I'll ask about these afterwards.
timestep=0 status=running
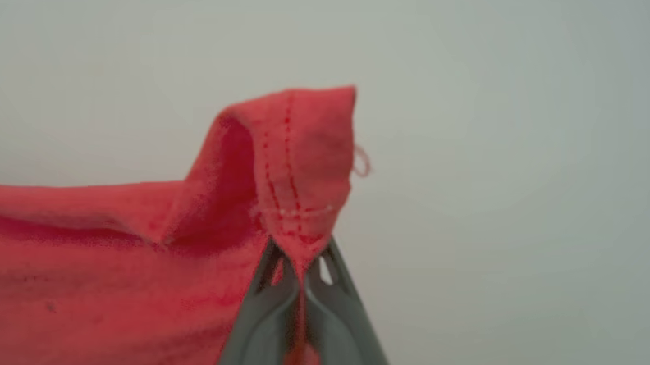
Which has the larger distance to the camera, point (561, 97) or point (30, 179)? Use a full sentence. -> Between point (561, 97) and point (30, 179), the greater distance from the camera belongs to point (30, 179).
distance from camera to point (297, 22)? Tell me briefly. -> The distance from the camera to point (297, 22) is 288 millimeters.
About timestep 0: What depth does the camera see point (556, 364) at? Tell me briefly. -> The scene depth at point (556, 364) is 298 millimeters.
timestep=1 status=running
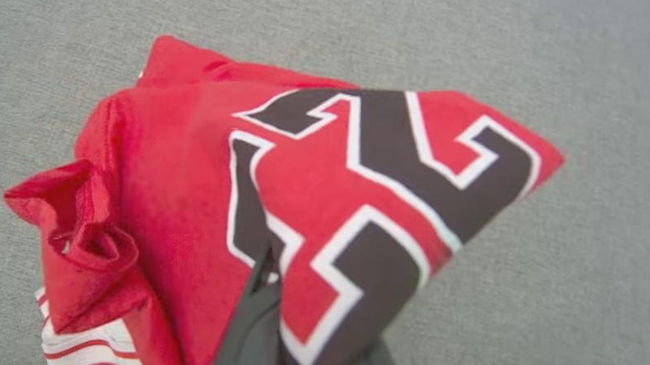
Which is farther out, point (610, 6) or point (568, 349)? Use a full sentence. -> Between point (610, 6) and point (568, 349), the more distant from the lens is point (610, 6).
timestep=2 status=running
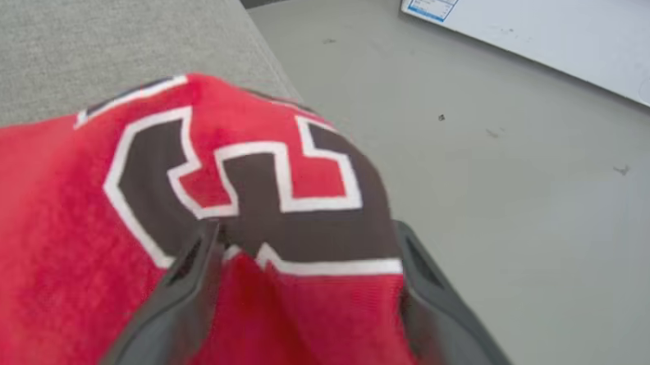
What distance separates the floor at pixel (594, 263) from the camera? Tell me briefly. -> The floor at pixel (594, 263) sits 641 millimeters from the camera.
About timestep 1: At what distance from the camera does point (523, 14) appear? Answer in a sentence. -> The distance between the camera and point (523, 14) comes out to 307 millimeters.
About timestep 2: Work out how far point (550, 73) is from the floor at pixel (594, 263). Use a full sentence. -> The direct distance between point (550, 73) and the floor at pixel (594, 263) works out to 435 millimeters.
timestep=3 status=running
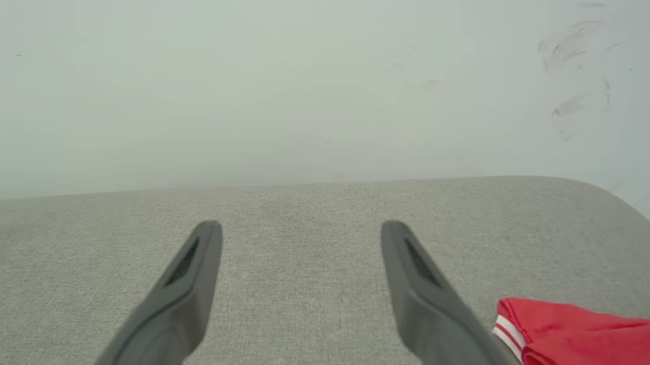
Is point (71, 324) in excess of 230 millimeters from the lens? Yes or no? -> yes
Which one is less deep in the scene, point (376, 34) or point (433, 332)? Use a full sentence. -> In this photo, of point (376, 34) and point (433, 332), the one closer to the camera is point (433, 332).
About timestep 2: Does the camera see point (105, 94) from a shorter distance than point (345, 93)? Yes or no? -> yes
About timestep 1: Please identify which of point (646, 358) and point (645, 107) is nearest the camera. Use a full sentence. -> Weighing point (646, 358) against point (645, 107) for camera distance, the nearer is point (646, 358).
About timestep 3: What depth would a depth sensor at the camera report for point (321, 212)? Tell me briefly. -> The range from the camera to point (321, 212) is 437 millimeters.
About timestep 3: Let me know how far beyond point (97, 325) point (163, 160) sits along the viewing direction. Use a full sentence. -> Subtracting the depth of point (97, 325) from that of point (163, 160) gives 403 millimeters.
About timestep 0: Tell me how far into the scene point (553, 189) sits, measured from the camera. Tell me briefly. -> The distance from the camera to point (553, 189) is 263 millimeters.
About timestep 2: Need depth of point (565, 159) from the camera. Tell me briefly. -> The camera sees point (565, 159) at a depth of 740 millimeters.
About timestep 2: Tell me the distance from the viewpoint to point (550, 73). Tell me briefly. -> The photo places point (550, 73) at a depth of 884 millimeters.
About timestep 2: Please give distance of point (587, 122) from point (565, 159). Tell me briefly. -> Point (587, 122) and point (565, 159) are 148 millimeters apart.
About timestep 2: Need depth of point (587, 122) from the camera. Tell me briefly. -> Point (587, 122) sits 826 millimeters from the camera.
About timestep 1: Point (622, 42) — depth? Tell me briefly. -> The distance from the camera to point (622, 42) is 317 millimeters.
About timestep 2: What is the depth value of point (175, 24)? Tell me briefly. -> Measured from the camera, point (175, 24) is 181 millimeters away.
